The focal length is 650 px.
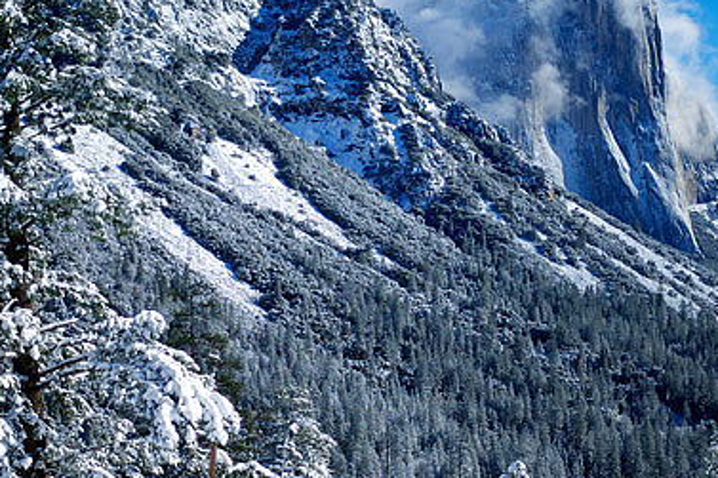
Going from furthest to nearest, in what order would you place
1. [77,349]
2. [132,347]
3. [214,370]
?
[214,370]
[77,349]
[132,347]

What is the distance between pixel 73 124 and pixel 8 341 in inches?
114

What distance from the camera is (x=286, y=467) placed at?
19272mm

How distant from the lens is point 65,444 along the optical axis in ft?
23.1

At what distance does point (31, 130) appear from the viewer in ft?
26.3

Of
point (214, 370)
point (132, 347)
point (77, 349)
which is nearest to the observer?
point (132, 347)

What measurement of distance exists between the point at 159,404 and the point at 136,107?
159 inches

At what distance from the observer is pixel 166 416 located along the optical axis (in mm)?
5447

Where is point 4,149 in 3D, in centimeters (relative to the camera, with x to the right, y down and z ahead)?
(-421, -106, 741)

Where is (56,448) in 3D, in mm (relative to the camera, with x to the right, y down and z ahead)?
(-3239, 2237, 6806)

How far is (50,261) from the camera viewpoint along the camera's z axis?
782 cm

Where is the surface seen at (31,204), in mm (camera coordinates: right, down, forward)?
(-3538, -368, 6776)

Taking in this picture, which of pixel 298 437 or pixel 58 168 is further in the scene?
pixel 298 437

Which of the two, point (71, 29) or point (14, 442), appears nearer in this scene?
point (14, 442)

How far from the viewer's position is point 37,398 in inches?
282

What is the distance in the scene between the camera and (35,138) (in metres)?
7.90

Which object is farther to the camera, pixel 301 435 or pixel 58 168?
pixel 301 435

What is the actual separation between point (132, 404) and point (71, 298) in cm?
252

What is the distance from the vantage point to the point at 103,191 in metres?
7.05

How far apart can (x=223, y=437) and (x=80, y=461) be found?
8.12 ft

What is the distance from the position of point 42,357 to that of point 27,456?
3.75 feet

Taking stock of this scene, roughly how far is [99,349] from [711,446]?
1564 inches

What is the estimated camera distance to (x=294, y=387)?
21016mm
